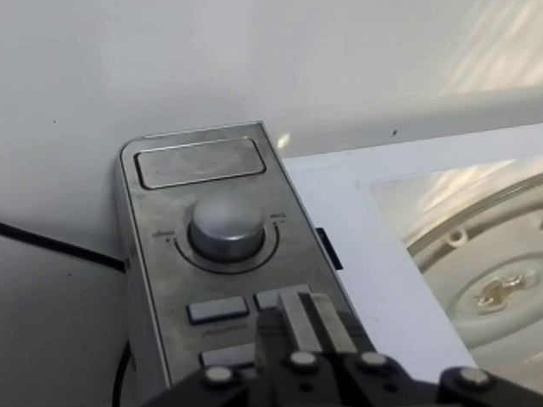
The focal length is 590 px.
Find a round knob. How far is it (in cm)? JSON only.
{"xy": [227, 225], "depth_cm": 24.2}
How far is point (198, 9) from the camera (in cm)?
26.7
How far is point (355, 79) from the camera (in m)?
0.317
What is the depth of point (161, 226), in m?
0.258
